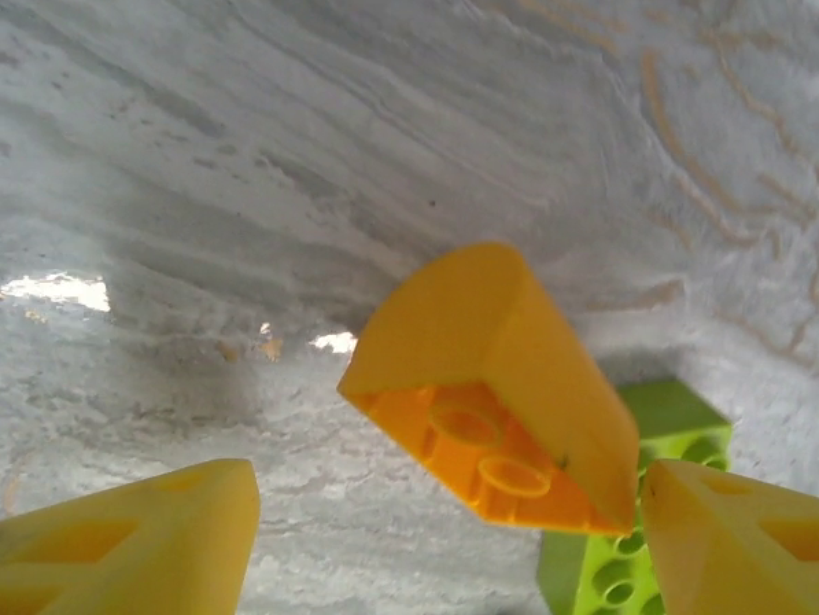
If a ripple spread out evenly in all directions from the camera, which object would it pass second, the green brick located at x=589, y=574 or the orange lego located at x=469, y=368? the green brick
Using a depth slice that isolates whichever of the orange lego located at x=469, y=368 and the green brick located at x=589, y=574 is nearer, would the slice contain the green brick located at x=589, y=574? no
